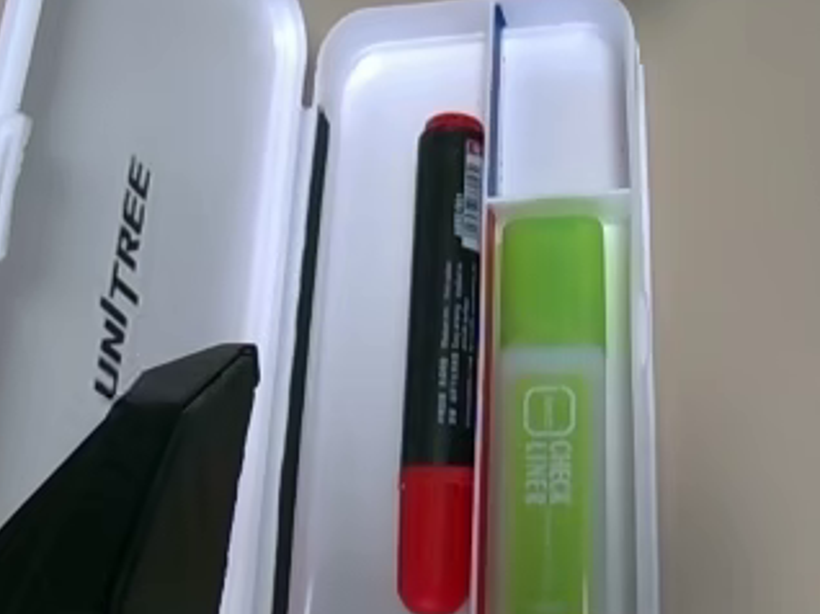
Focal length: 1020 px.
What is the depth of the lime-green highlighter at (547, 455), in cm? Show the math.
True size ≈ 2.4 cm
Edges: (496, 455), (604, 455)
Size in the image = 604 − 496 = 108 px
Depth = focal length × true size ÷ size in the image = 1020 × 2.4 ÷ 108 = 22.7 cm
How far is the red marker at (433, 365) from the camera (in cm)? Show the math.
True size ≈ 1.6 cm
Edges: (409, 365), (476, 367)
Size in the image = √((476 − 409)² + (367 − 365)²) = 67 px
Depth = focal length × true size ÷ size in the image = 1020 × 1.6 ÷ 67 = 24.4 cm
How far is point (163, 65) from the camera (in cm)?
23.1
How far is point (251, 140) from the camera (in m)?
0.258
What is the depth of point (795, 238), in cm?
24.7
